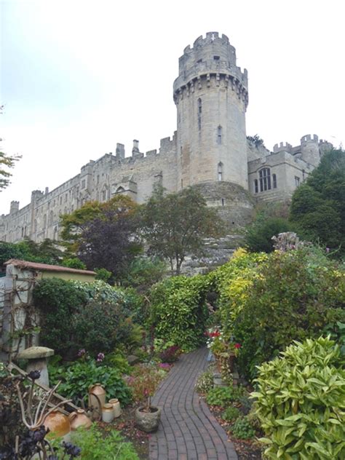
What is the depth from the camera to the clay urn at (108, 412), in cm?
532.4
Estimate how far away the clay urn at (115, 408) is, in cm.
546.5
